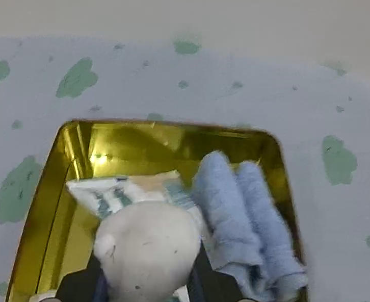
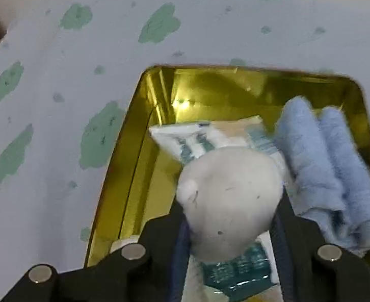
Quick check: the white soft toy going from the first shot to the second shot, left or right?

Right

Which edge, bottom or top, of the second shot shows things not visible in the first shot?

Bottom

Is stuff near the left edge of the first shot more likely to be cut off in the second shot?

No

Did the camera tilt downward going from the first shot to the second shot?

Yes

